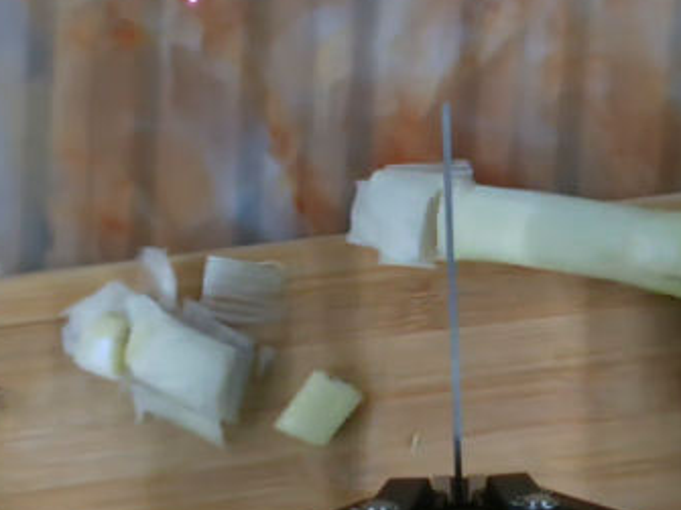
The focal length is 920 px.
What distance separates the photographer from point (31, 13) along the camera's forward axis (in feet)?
1.199

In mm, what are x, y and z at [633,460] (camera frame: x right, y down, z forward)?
(107, 76, 327)

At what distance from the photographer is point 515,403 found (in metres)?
0.332

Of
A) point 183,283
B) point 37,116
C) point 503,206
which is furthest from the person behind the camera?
point 37,116

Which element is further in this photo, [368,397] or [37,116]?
[37,116]

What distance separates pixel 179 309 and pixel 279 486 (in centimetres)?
7.4

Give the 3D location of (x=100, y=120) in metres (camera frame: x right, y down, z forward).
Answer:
(-0.090, -0.051, 0.364)

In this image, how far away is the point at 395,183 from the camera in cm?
32.5

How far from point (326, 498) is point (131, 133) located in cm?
15.6

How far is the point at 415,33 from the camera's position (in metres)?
0.346

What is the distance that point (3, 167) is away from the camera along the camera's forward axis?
37.0cm

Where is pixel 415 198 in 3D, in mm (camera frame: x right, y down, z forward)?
(26, -20, 322)

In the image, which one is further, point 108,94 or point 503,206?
point 108,94

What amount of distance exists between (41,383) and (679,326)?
23.4 centimetres

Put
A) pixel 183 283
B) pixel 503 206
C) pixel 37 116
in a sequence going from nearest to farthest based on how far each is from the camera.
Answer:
pixel 503 206 < pixel 183 283 < pixel 37 116

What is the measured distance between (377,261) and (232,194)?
0.064 m

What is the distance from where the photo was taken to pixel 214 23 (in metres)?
0.356

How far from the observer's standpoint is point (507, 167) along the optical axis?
344 millimetres

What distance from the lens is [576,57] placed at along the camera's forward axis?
33.9 centimetres

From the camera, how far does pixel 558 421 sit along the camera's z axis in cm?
33.0

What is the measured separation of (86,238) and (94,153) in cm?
3.3

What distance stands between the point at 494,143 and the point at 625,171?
0.051 metres

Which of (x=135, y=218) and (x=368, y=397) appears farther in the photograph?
(x=135, y=218)
